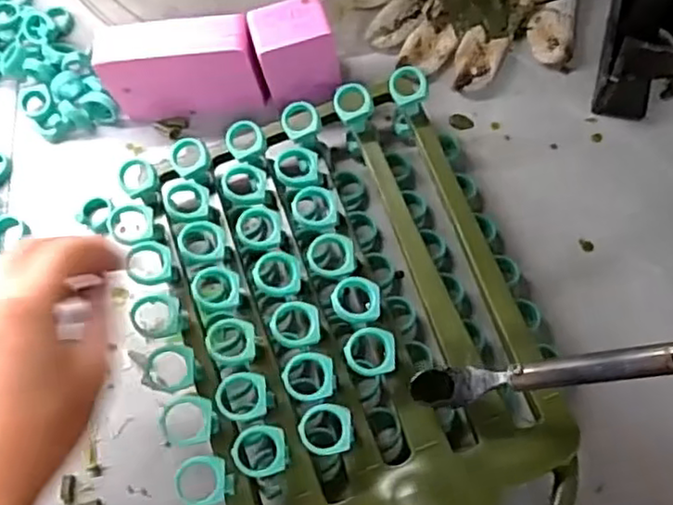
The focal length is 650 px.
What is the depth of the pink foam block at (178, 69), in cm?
47.5
